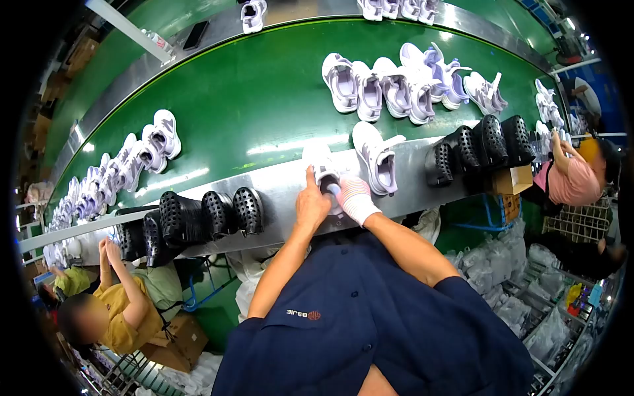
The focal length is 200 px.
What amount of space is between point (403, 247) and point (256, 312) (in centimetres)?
30.6

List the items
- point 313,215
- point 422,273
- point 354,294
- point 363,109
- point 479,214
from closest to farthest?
point 354,294
point 422,273
point 313,215
point 363,109
point 479,214

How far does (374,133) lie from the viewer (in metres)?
0.55

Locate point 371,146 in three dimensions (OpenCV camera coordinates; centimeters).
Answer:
(13.0, -14.8, 53.5)

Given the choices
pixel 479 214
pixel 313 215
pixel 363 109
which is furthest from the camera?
pixel 479 214

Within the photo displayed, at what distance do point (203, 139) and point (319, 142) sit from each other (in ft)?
1.37

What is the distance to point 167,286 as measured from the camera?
2.357 feet

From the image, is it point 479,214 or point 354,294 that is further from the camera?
point 479,214

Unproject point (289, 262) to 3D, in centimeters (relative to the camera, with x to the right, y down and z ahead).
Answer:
(-6.9, 12.2, 38.2)

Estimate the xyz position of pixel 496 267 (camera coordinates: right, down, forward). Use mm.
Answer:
(1368, 539, 1108)

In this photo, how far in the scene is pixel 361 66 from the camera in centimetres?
55.5

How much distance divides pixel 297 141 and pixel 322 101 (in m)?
0.16

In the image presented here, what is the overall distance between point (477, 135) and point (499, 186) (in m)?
0.34

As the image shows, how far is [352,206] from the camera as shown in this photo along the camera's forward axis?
47.0 centimetres

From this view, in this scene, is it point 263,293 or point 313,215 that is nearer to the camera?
point 263,293

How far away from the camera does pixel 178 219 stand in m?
0.38

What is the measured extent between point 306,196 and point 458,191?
0.56 metres

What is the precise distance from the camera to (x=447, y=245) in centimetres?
149.3

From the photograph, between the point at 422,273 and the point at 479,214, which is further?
the point at 479,214

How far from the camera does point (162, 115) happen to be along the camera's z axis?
0.52 meters

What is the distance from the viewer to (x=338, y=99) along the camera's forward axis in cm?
56.3

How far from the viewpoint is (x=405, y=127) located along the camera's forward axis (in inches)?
24.72

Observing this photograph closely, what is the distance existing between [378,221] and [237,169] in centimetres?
45.9
